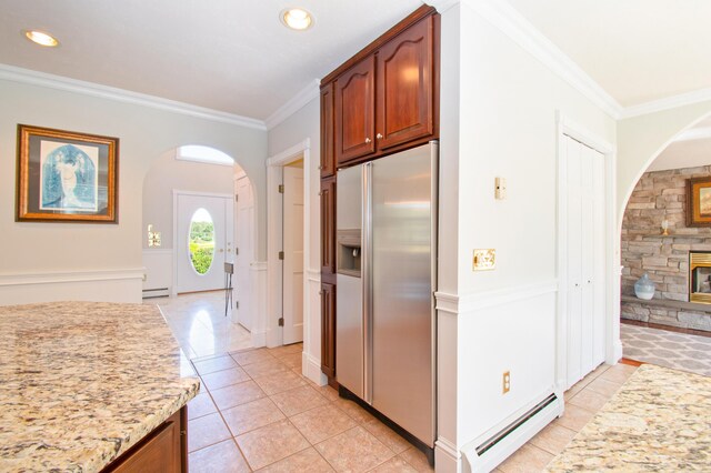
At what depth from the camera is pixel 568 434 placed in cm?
204

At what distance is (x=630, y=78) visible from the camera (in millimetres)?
2562

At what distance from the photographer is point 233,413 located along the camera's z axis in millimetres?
2295

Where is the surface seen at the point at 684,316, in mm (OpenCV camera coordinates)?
(4600, 1125, 4594)

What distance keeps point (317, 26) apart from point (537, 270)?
2.05 m

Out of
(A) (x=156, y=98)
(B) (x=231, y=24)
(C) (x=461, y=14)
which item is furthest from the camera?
(A) (x=156, y=98)

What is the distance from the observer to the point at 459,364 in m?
1.64

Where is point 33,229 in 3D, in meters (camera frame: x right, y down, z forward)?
(-2.51, -0.06, 2.57)

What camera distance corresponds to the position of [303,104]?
2.97 meters

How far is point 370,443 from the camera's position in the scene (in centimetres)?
196

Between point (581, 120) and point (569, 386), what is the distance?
2135 millimetres

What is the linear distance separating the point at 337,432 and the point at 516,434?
1.06m

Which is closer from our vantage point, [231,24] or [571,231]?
[231,24]

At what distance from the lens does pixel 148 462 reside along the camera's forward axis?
782mm

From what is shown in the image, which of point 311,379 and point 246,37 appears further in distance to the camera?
point 311,379

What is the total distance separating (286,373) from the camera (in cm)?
294

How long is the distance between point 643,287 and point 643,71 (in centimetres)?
393

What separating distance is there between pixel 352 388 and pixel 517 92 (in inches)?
86.6

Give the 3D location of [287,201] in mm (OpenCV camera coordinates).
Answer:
(-762, -390, 3668)

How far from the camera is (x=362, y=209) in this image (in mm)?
2143

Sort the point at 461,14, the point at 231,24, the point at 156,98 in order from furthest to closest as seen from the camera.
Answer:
the point at 156,98 > the point at 231,24 > the point at 461,14

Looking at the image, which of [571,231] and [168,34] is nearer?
[168,34]

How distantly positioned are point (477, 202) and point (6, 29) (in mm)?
2977
